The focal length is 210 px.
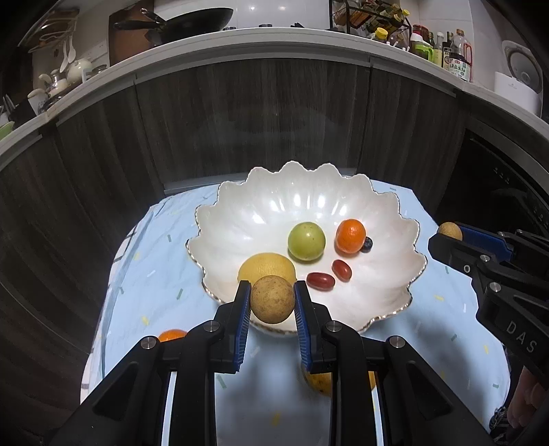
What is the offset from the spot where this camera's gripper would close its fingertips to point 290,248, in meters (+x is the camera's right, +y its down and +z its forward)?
(0.023, -0.015, 0.130)

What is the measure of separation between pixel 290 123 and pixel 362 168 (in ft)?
0.86

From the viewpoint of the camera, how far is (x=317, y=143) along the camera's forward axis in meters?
0.52

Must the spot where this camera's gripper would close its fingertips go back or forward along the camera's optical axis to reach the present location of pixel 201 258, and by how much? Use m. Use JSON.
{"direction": "forward", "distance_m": 0.084}

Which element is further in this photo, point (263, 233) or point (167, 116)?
point (167, 116)

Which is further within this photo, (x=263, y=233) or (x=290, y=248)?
(x=263, y=233)

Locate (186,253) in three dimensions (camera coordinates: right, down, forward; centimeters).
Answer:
(-12.4, 3.0, 28.8)

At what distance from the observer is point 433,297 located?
8.33 inches

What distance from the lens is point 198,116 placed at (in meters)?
0.43

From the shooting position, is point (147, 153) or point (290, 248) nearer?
point (290, 248)

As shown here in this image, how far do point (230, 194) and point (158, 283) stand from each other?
163mm

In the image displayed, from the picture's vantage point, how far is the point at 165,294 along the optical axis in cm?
23.6

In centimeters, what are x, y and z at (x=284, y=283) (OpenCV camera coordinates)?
(0.7, 2.7, 11.0)

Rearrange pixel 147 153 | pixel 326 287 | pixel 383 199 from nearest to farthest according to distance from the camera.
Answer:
pixel 326 287
pixel 383 199
pixel 147 153

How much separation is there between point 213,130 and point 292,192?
289 millimetres

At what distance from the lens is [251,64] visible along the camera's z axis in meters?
0.36

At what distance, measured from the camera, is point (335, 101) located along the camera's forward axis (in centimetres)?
43.4

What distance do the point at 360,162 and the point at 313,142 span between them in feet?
0.53

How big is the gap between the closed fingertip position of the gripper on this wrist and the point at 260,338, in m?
0.11

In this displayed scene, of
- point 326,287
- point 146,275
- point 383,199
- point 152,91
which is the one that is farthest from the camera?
point 152,91

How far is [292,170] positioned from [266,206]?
0.250 ft

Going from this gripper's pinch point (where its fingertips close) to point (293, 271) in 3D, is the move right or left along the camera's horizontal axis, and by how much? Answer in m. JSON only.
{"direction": "right", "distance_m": 0.022}

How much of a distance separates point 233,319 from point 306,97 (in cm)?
51.0

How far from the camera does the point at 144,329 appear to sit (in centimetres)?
19.8

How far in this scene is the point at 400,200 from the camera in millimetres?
357

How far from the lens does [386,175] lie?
593 millimetres

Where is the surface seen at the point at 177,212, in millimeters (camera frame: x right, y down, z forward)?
(-172, -37, 357)
